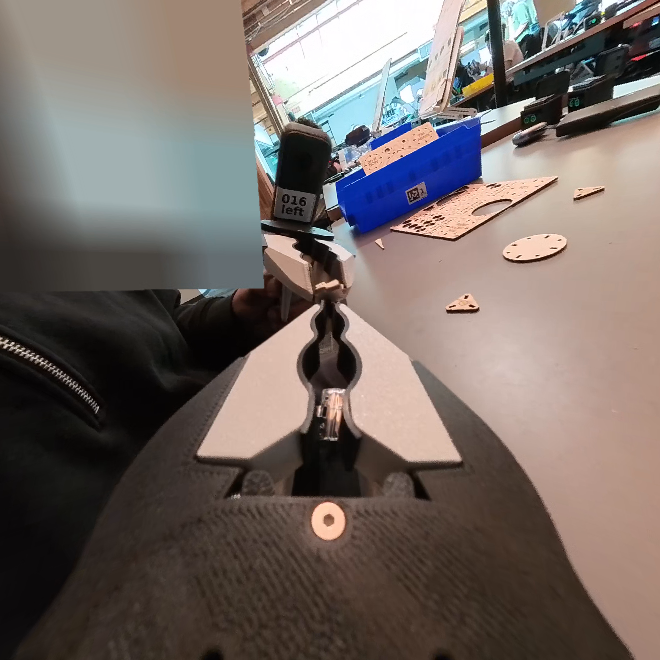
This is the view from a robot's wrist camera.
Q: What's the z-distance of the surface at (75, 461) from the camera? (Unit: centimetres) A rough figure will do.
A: 15 cm
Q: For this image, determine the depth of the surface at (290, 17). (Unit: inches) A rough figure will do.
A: 178 in
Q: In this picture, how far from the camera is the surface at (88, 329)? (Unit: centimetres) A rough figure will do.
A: 19 cm
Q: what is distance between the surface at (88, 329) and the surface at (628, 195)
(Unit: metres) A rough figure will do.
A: 0.51 m
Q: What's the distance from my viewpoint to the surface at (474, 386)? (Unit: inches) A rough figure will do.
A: 8 in
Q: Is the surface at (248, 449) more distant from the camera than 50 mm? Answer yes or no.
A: Yes
